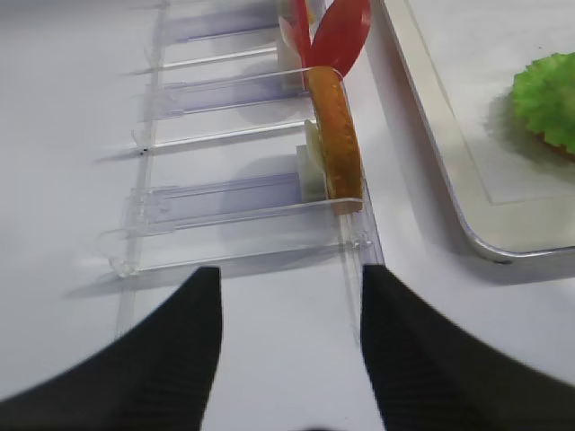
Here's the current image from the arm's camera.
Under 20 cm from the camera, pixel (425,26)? no
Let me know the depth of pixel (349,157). It's roughly 26.4 cm from the lens.
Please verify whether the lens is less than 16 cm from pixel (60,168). no
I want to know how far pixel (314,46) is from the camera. The depth is 36.5 cm.
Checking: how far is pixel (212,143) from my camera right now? 38.5 cm, roughly.
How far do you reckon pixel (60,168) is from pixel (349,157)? About 26.6 cm.
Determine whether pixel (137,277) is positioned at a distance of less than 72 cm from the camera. yes
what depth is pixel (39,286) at Around 33.0 cm.
